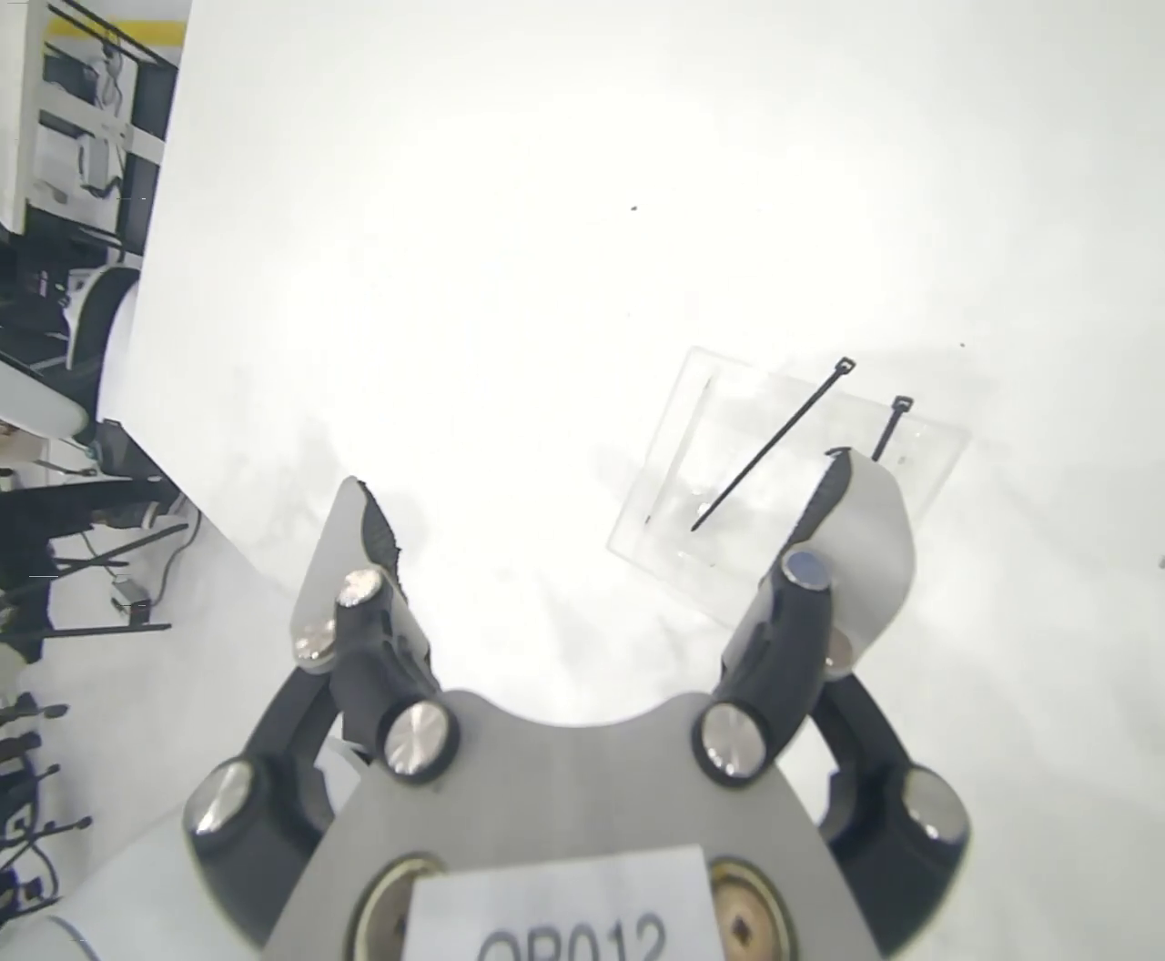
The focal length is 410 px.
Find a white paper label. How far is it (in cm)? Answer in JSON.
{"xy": [644, 905], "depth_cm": 4.3}
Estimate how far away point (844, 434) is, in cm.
17.3
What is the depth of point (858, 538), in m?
0.08
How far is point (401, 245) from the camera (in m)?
0.28
